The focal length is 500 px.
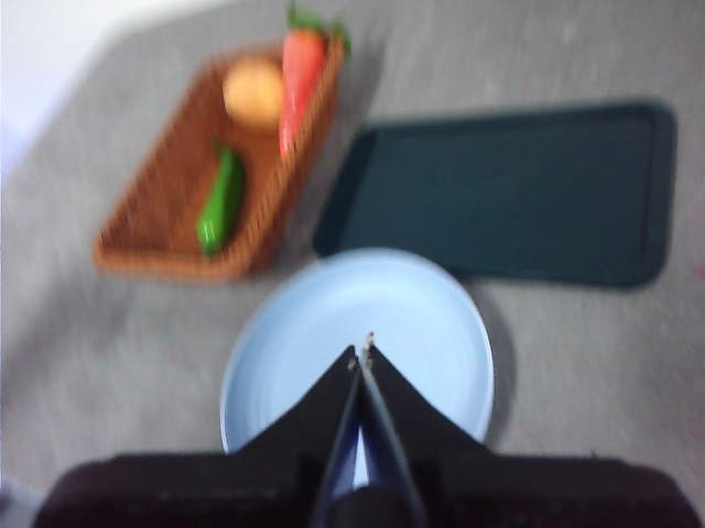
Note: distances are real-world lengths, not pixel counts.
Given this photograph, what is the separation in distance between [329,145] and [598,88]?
0.246 metres

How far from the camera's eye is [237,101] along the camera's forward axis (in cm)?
50.1

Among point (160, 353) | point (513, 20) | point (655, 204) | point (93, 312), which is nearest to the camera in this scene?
point (655, 204)

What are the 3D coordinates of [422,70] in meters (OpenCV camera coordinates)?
(0.062, -0.194, 0.503)

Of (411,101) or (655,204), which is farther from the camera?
(411,101)

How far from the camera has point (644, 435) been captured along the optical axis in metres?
0.273

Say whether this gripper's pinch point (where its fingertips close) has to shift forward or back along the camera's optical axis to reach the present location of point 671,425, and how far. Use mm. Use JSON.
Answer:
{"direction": "forward", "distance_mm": 148}

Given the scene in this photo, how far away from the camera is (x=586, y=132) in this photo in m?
0.382

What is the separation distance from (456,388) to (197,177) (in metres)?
0.359

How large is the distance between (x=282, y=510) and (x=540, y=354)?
29.4 centimetres

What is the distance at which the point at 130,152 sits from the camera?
66.2 centimetres

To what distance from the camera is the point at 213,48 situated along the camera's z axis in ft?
2.350

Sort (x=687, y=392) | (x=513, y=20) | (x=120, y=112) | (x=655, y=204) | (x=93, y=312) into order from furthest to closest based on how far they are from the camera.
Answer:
(x=120, y=112), (x=93, y=312), (x=513, y=20), (x=655, y=204), (x=687, y=392)

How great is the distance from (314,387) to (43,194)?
2.476 ft

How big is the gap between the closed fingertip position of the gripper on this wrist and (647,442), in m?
0.225

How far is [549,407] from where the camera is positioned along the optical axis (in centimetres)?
30.0

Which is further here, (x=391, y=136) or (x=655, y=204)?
(x=391, y=136)

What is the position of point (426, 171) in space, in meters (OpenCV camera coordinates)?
(0.057, -0.080, 0.431)

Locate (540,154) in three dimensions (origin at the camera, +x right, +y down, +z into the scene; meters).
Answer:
(0.140, -0.085, 0.390)

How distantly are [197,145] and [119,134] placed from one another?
0.237 metres

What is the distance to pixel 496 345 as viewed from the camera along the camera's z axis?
333 millimetres

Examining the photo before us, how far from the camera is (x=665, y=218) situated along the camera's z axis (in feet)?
1.055

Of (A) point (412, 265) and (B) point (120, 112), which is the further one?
(B) point (120, 112)

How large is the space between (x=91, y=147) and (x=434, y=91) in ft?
1.677

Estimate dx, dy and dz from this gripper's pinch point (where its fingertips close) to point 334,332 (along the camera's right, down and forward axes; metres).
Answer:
(-0.022, 0.026, 0.269)

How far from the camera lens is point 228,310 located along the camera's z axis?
0.448m

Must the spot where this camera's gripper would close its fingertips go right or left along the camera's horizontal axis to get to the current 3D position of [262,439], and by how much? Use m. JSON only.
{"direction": "left", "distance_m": 0.018}
